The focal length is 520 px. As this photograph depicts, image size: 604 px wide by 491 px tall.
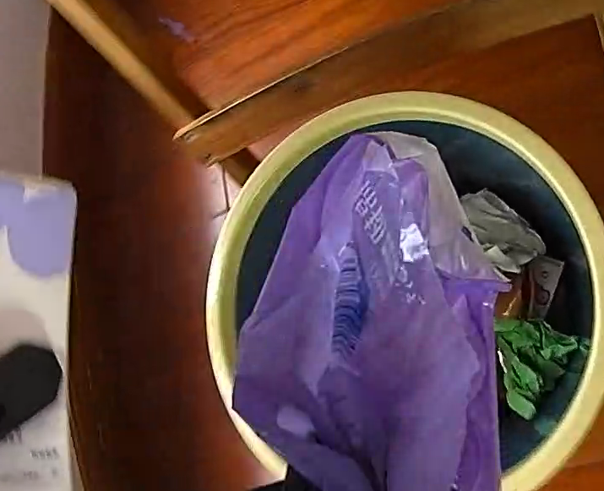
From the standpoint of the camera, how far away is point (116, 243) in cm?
75.9

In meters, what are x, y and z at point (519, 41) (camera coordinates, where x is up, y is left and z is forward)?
(0.218, -0.218, 0.473)

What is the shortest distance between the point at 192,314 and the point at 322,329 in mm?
591

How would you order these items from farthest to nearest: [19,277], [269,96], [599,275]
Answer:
1. [269,96]
2. [599,275]
3. [19,277]

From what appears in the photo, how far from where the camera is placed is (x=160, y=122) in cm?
73.5

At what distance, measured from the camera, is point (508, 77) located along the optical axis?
1.565 ft

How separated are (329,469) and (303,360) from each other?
0.022 meters

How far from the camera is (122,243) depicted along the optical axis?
75.2cm

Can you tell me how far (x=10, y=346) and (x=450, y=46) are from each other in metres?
0.370

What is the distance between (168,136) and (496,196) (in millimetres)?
502

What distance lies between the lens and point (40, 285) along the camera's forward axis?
119 mm

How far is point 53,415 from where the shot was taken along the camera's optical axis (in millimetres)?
119

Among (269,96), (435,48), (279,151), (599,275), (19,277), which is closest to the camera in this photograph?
(19,277)

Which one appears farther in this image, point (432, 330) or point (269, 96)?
point (269, 96)

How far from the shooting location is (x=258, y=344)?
0.335 ft

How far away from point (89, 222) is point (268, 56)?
38.8 centimetres

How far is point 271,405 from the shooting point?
9.7 centimetres

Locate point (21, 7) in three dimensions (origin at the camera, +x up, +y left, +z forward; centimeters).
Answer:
(43.6, 50.4, 75.4)

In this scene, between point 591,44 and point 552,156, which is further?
point 591,44

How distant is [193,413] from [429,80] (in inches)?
19.99

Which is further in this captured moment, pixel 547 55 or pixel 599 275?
pixel 547 55

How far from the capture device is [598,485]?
1.273ft

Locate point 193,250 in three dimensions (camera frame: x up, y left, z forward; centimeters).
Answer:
(-0.5, 14.5, 67.7)
